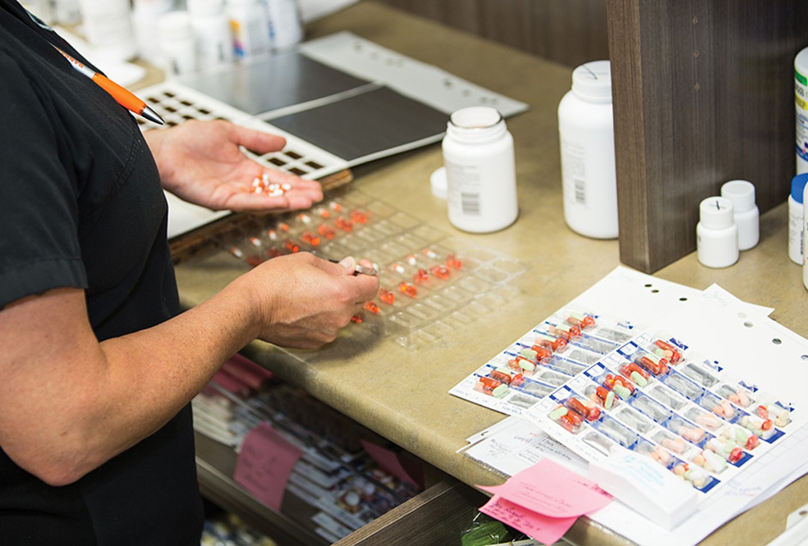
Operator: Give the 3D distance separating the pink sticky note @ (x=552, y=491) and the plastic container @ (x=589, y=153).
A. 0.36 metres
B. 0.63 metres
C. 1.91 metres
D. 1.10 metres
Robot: A
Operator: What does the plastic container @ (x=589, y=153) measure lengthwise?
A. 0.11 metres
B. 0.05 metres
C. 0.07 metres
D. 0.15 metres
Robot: D
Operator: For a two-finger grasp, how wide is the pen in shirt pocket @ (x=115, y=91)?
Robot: 0.01 metres
